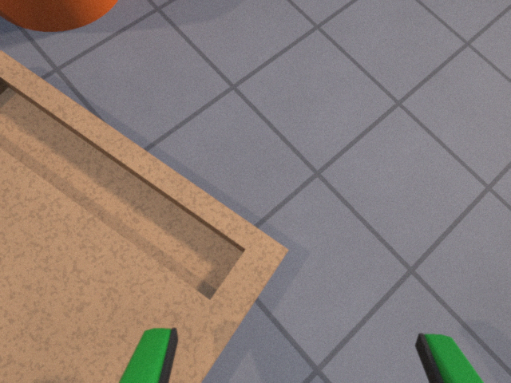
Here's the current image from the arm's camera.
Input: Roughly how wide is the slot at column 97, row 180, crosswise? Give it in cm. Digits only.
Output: 2.0
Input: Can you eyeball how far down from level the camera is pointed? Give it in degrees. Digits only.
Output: 71
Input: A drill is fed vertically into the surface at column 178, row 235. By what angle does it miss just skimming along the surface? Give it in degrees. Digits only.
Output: 90
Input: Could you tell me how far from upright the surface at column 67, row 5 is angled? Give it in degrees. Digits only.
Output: 8
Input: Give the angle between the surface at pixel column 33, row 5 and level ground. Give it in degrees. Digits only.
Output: 83
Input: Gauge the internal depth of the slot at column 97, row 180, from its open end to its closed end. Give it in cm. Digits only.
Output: 0.8
